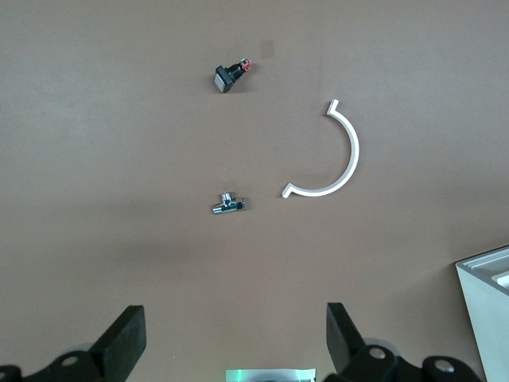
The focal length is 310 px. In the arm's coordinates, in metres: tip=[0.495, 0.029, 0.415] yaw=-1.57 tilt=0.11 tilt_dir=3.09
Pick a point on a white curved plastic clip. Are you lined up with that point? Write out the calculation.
White curved plastic clip: pixel (290, 187)
Spot straight below the gripper: (252, 184)
Offset right in the picture ≈ 0.070 m
Offset up in the picture ≈ -0.005 m
Picture right, in the arm's axes = (cos(yaw), sin(yaw)) = (cos(-1.57), sin(-1.57)) = (0.001, -1.000)
Picture up, in the arm's axes = (-sin(yaw), cos(yaw)) = (1.000, 0.001)
Move = offset right × picture right + offset up × picture up = 0.070 × (0.001, -1.000) + (-0.005) × (1.000, 0.001) = (-0.005, -0.070) m
Goal = tip + move = (0.495, 0.029) + (-0.005, -0.070) = (0.490, -0.041) m
Length of the move = √((-0.005)² + (-0.070)²) = 0.070 m
Lined up (within 0.02 m)? 0.070 ≥ 0.02, so no
